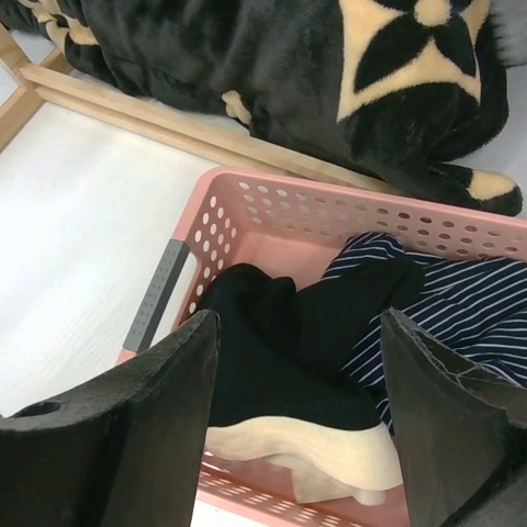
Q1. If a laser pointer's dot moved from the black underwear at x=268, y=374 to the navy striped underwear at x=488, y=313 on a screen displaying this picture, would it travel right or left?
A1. Right

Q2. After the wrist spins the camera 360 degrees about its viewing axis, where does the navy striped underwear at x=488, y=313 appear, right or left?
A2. Right

